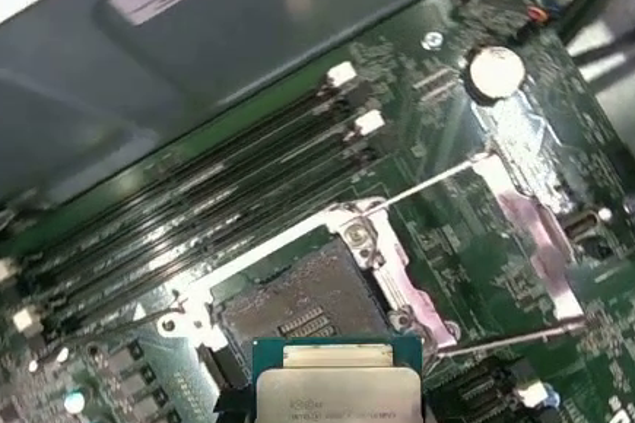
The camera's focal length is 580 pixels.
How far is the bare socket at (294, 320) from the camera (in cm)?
22.5
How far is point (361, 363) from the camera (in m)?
0.148
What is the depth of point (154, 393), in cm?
22.7
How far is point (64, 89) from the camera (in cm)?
13.9
